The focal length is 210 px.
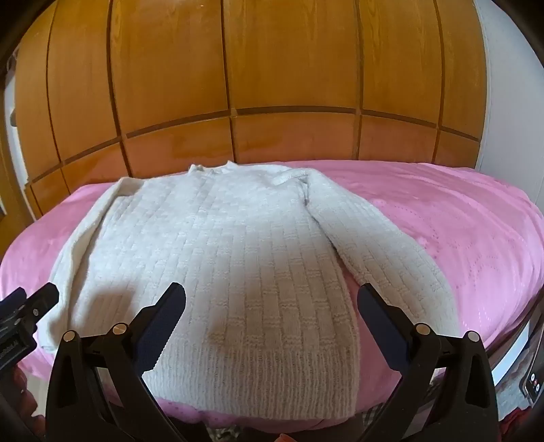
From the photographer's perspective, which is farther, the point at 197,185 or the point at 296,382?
the point at 197,185

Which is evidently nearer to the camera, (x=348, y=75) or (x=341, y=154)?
(x=348, y=75)

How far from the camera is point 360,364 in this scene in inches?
5.35

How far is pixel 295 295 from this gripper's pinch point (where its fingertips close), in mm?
62

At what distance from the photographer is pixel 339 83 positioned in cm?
48.5

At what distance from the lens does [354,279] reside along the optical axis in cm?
19.7

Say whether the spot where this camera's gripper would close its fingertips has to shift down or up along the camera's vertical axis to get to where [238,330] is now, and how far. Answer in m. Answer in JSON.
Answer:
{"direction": "down", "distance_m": 0.049}

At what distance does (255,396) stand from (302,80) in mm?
654

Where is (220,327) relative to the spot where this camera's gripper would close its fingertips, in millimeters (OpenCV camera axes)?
(-45, 48, 29)

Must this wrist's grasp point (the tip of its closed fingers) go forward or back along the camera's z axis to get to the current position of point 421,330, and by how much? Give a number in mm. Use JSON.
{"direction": "back", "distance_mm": 68}

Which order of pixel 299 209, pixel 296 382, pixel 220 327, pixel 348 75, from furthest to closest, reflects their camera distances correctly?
pixel 348 75
pixel 299 209
pixel 220 327
pixel 296 382

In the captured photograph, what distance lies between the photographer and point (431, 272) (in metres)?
0.17

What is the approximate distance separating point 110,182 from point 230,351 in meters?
0.76

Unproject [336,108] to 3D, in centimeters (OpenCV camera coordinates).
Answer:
(18.8, -35.2, 53.1)

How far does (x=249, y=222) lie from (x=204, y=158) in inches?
16.32

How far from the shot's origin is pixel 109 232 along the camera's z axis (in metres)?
0.27

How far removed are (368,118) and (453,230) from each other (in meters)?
0.46

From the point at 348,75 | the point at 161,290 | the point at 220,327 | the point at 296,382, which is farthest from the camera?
the point at 348,75

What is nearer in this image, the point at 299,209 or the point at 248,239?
the point at 248,239

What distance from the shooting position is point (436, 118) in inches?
20.59

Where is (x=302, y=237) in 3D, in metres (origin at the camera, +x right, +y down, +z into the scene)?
(0.034, 0.012, 0.244)

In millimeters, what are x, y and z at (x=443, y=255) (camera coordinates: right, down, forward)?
(230, 38, 213)

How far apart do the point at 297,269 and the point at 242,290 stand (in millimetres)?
59

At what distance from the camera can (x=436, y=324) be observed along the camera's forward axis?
0.426ft

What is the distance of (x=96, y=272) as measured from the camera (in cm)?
20.2

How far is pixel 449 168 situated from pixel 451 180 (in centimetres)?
20.7

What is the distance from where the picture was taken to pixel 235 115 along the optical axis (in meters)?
0.53
